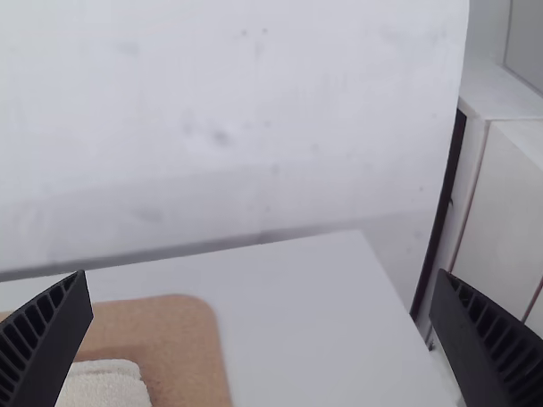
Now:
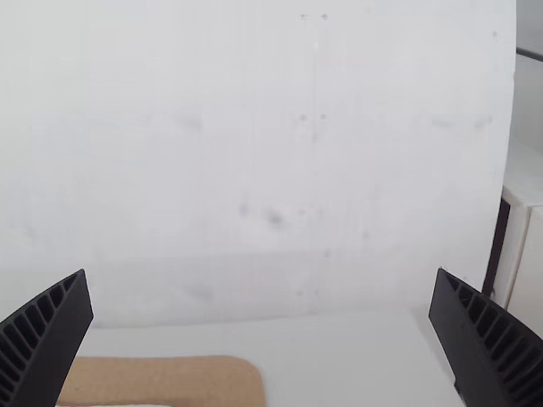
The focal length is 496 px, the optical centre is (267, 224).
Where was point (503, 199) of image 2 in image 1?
[459, 110]
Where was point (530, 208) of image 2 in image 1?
[489, 122]
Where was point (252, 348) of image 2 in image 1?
[203, 283]
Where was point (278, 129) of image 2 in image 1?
[219, 48]
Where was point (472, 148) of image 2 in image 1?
[426, 60]
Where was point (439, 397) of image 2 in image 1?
[398, 332]
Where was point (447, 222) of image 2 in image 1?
[400, 133]
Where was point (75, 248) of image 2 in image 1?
[23, 185]
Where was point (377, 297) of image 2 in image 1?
[330, 209]
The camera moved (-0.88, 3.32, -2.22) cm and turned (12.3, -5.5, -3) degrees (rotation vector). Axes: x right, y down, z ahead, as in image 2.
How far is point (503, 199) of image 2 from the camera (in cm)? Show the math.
Match in image 1: (459, 110)
Lens distortion: too large to triangulate
Depth ≈ 78.8 cm
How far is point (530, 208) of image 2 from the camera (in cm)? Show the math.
Match in image 1: (489, 122)
Lens distortion: too large to triangulate
Depth ≈ 71.0 cm
